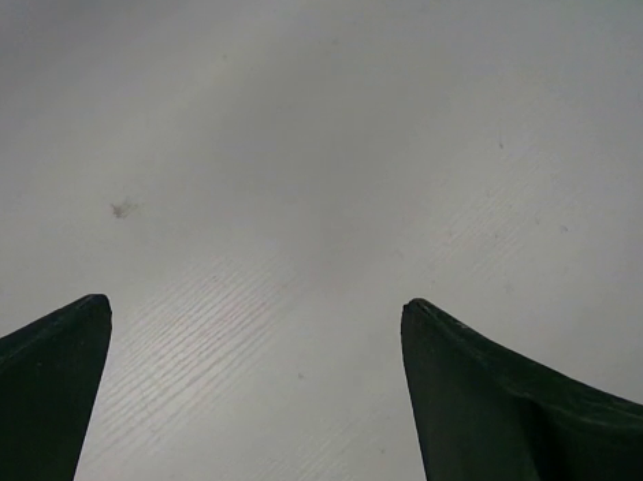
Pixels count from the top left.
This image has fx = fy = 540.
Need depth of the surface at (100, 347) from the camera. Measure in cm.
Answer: Estimated at 13.8 centimetres.
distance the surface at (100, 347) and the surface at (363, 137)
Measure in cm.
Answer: Just about 27.8 centimetres.
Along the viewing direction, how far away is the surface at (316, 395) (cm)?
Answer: Maybe 34.4 centimetres.
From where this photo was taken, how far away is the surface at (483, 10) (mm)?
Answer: 398 millimetres or so.
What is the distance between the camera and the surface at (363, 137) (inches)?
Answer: Approximately 15.0 inches.
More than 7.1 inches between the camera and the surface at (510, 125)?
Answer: Yes.
